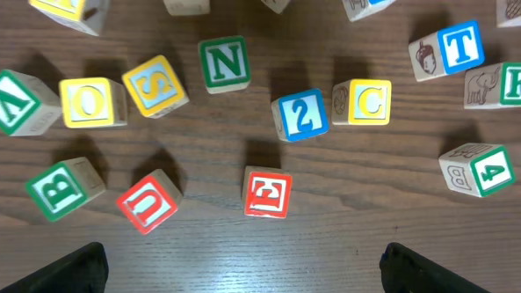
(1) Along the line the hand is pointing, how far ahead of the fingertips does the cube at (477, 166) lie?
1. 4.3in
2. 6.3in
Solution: 1.
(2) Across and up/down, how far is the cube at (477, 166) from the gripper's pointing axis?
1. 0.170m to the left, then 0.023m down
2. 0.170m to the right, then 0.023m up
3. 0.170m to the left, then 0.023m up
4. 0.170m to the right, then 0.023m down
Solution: 4.
